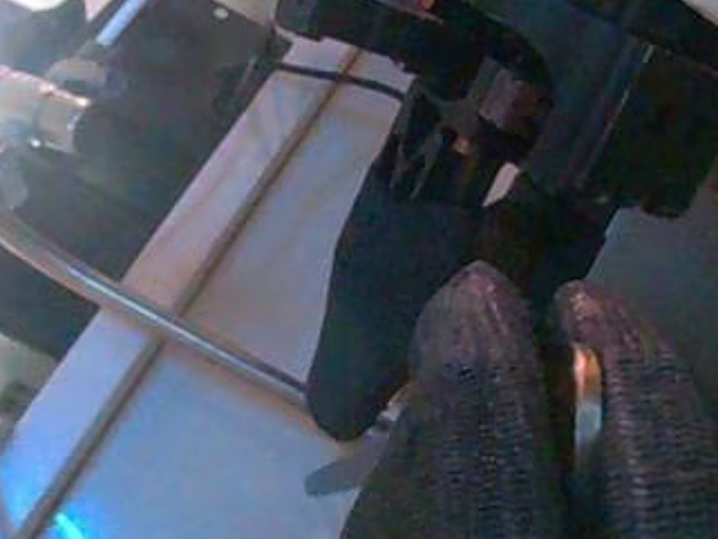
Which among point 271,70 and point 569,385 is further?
point 271,70

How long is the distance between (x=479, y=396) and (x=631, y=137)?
8.7 cm

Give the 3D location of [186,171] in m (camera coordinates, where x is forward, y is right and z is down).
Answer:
(0.667, -0.122, -0.071)

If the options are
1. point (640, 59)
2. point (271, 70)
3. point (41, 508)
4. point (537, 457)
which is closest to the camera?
point (537, 457)

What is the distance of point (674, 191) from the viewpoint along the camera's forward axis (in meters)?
0.152

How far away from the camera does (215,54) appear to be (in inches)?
26.68

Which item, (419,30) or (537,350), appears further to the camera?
(419,30)

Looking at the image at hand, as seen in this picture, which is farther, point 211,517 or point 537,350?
point 211,517

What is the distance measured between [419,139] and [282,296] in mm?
431

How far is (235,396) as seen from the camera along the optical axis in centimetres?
56.5

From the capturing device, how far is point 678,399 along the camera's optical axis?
6.9 centimetres

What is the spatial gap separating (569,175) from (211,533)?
17.18 inches

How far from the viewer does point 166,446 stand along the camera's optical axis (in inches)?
21.57

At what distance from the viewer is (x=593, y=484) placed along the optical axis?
0.066m

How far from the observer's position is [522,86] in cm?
15.0

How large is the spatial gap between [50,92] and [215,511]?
0.272 m

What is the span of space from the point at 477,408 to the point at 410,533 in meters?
0.011

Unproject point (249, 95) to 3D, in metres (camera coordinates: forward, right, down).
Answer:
(0.660, -0.078, -0.125)

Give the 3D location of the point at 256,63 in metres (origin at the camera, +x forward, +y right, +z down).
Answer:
(0.652, -0.072, -0.146)

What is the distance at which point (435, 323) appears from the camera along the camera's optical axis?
83 mm

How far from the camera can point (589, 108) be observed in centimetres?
14.3

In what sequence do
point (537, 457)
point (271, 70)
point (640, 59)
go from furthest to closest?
point (271, 70)
point (640, 59)
point (537, 457)

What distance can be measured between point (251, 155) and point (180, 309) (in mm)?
119
